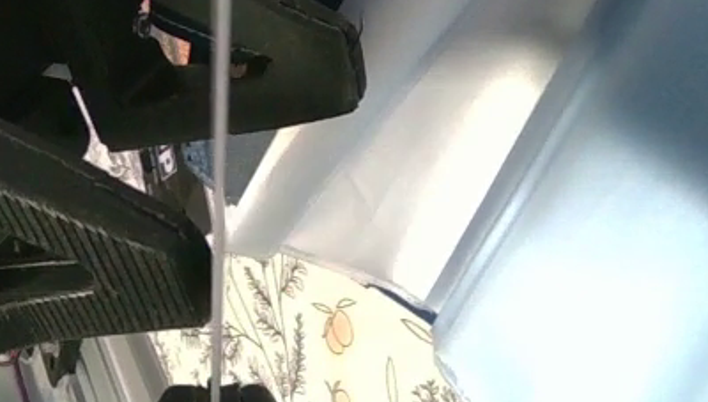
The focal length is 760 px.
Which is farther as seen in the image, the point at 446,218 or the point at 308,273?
the point at 308,273

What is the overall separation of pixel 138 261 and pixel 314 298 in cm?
12.8

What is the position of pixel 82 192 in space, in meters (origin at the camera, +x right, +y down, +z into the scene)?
(-0.033, -0.001, 0.090)

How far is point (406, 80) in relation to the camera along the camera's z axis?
14.6 cm

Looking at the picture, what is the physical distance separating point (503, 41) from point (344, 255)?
61mm

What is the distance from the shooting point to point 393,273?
0.561 feet

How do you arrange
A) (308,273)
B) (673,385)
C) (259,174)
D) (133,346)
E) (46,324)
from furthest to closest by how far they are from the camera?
(133,346), (308,273), (259,174), (673,385), (46,324)

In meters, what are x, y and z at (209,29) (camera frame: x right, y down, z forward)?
(-0.025, -0.030, 0.127)

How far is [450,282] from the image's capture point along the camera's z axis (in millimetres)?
163

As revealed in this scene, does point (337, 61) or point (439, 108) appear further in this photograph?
point (439, 108)

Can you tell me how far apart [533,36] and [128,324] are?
82 millimetres

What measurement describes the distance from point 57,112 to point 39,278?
6.3 cm

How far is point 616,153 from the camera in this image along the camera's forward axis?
0.131 meters

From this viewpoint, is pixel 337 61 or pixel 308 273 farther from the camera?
pixel 308 273

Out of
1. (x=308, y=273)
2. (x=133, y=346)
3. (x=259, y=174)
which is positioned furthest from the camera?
(x=133, y=346)

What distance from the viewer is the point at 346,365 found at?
0.208m

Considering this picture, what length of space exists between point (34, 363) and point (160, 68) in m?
0.366

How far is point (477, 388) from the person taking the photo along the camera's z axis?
0.509ft

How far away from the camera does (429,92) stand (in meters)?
0.147

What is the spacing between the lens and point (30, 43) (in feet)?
0.493

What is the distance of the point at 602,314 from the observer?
0.446ft

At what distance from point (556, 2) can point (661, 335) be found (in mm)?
55

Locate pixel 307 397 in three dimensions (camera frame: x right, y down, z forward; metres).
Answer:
(-0.015, 0.057, 0.226)
